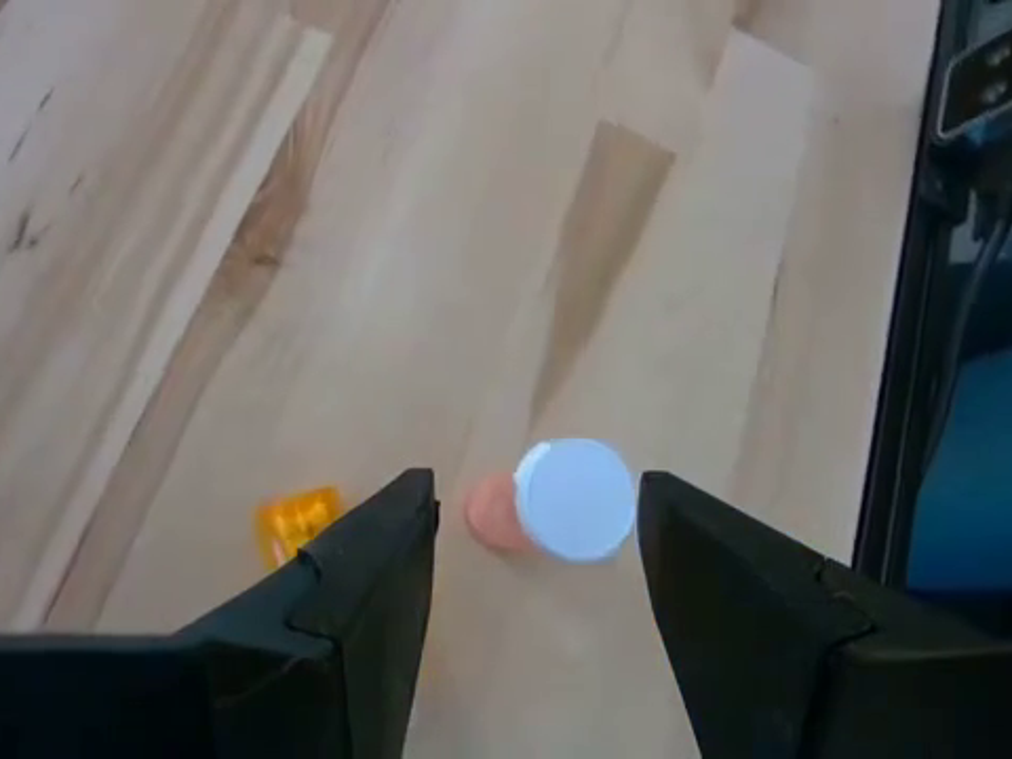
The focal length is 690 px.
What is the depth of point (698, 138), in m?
0.258
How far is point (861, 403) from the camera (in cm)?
25.1
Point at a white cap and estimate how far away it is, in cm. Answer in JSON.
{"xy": [574, 477], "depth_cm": 13.5}
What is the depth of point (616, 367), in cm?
22.7
